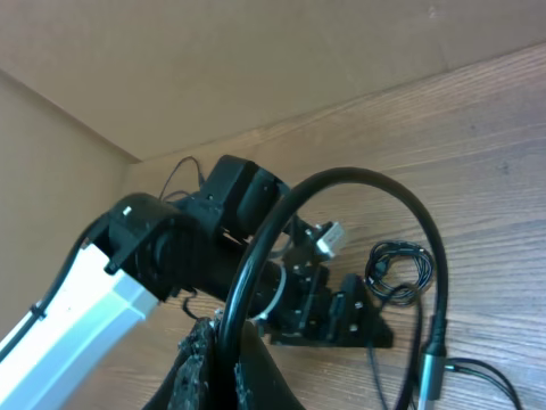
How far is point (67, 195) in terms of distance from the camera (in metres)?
0.939

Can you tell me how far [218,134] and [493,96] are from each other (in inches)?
21.49

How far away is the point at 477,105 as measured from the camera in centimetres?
56.3

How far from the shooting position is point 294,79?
0.677m

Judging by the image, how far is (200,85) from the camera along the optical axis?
72.6 cm

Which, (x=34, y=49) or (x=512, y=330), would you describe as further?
(x=34, y=49)

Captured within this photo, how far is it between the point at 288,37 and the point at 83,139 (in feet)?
2.279

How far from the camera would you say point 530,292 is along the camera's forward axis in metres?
0.440

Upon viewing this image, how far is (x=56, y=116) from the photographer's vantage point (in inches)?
36.74

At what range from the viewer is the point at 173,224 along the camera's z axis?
26.4 cm

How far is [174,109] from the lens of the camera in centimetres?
81.0

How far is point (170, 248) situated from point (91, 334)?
0.264ft

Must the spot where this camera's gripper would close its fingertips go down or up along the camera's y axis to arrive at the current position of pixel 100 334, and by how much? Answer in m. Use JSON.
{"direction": "down", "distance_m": 0.058}

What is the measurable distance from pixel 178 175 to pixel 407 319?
2.098 feet

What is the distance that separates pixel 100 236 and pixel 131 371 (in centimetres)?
58.5

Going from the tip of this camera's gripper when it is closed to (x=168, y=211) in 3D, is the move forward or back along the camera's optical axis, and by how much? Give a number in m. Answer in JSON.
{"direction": "forward", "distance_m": 0.175}

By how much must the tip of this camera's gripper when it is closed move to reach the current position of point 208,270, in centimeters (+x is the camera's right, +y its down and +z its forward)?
(-4.2, 1.9, 20.4)

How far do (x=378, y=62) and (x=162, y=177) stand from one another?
60.5 centimetres

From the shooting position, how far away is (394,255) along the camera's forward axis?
53.9cm

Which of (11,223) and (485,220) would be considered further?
(11,223)

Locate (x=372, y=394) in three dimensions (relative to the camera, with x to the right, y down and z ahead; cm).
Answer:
(12.5, 24.0, 48.2)

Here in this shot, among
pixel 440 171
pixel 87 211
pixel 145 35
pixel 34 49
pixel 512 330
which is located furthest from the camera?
pixel 87 211

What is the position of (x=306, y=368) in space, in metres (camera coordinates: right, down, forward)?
(0.047, 0.237, 0.543)

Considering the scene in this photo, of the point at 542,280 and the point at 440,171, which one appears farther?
the point at 440,171

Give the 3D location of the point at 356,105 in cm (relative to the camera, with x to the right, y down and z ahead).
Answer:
(15.0, -18.2, 69.1)

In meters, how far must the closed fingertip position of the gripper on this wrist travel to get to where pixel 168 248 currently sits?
0.180

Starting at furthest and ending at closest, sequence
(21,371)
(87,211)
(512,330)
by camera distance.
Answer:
(87,211) > (512,330) > (21,371)
